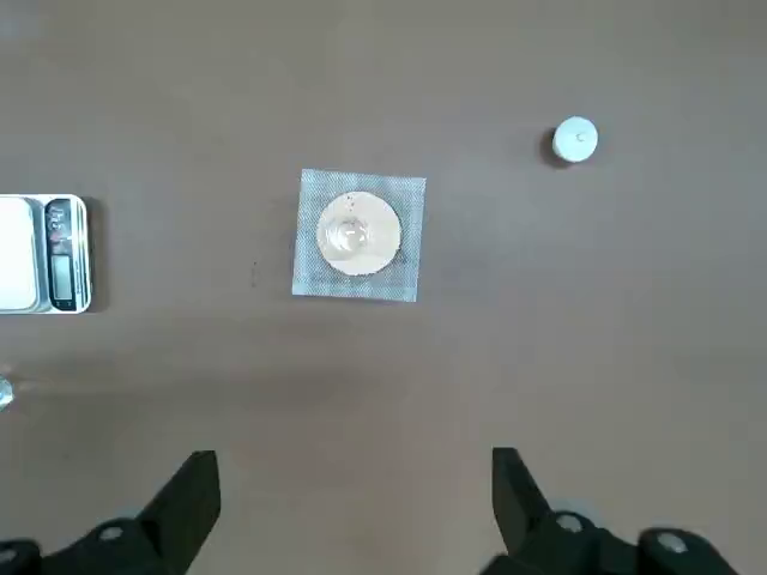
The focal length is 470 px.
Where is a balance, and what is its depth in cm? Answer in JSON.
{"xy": [43, 228], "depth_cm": 56.9}
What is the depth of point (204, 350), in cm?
60.3
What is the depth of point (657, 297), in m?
0.60
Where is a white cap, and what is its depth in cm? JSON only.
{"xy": [577, 137], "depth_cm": 54.4}
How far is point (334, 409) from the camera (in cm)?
60.9
